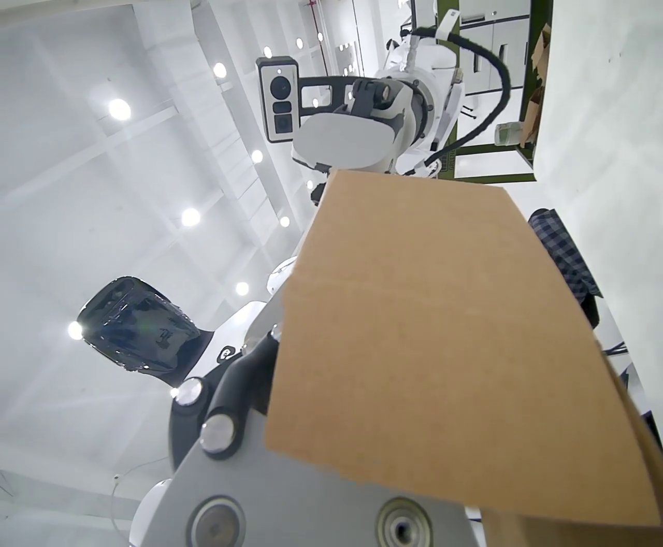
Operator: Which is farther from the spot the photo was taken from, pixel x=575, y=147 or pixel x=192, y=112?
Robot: Pixel x=192, y=112, by depth.
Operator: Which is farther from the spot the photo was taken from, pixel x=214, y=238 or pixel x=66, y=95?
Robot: Pixel x=214, y=238, by depth.
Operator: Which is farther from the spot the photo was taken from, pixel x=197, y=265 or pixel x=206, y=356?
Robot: Pixel x=197, y=265, by depth.
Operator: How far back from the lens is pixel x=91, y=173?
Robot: I'd estimate 2.67m.
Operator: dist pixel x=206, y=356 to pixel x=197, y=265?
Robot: It's about 3.67m.
